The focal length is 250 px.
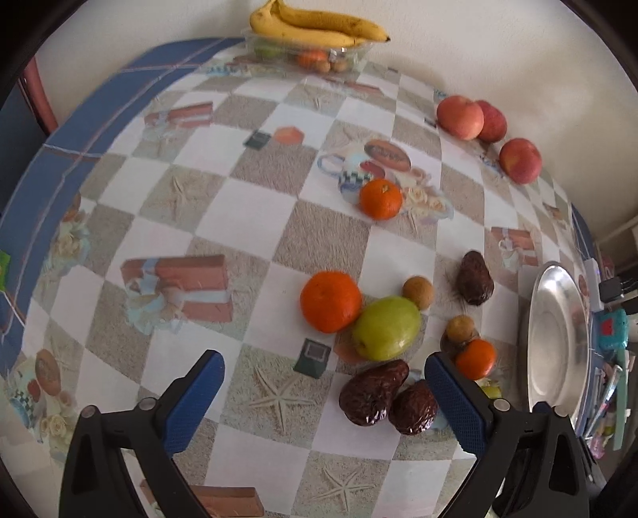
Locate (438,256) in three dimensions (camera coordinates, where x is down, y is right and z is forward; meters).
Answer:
(-0.022, 0.106, 0.207)

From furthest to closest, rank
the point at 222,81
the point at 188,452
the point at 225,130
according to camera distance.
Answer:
the point at 222,81 > the point at 225,130 > the point at 188,452

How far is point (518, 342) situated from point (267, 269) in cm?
27.1

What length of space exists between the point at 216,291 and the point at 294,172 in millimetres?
122

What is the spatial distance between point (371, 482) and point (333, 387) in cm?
9.1

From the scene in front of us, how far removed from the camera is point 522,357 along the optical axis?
0.643ft

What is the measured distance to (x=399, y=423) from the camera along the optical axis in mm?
138

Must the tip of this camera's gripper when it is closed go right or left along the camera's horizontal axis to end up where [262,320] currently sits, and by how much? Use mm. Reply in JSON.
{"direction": "left", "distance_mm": 41}

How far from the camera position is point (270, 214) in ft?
0.612

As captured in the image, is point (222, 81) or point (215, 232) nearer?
point (215, 232)

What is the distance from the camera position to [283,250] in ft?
0.591

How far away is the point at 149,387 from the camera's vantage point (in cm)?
13.1

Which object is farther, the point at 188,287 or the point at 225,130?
the point at 225,130

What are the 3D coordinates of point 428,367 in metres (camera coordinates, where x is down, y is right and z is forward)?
(0.042, 0.051, 0.105)

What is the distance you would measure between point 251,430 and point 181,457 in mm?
62

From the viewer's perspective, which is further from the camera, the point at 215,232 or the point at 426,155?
the point at 426,155

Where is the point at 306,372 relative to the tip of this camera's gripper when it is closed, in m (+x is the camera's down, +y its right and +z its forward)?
(0.028, -0.011, 0.027)

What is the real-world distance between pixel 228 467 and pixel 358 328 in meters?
0.136

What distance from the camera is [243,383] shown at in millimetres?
148

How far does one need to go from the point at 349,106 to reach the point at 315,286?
238mm

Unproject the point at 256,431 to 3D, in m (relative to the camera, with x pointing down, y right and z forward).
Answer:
(0.103, -0.045, 0.140)

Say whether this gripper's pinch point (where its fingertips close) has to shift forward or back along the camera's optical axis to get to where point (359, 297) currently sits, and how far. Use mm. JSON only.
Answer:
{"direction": "forward", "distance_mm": 20}

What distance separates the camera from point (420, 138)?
248 mm

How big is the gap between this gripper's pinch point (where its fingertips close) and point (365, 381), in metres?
0.040

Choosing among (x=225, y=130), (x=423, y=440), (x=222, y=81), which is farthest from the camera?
(x=222, y=81)

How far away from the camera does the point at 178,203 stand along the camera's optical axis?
0.570 ft

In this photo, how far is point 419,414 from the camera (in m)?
0.137
